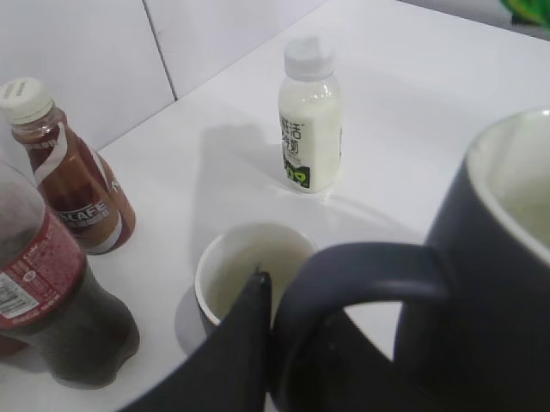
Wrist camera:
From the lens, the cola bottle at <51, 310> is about 0.226 m away.
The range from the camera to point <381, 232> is 0.374 m.
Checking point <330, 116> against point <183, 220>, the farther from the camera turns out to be point <183, 220>.
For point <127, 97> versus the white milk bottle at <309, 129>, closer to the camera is the white milk bottle at <309, 129>.
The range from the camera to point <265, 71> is 0.561 m.
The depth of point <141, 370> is 0.310 m.
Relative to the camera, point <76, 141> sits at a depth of 0.325 m.
